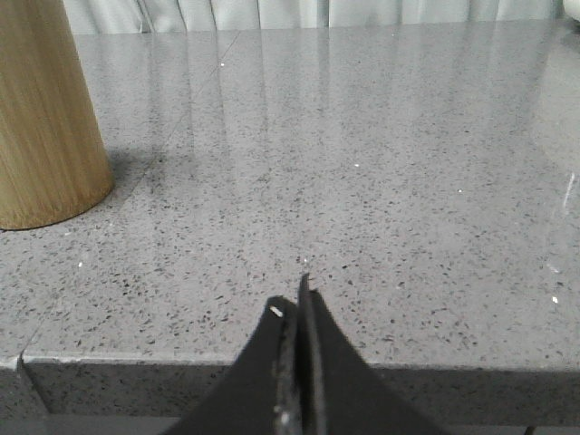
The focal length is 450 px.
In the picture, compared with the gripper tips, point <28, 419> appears lower.
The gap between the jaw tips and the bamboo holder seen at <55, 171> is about 194 millimeters.
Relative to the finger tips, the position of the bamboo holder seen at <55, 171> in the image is higher.
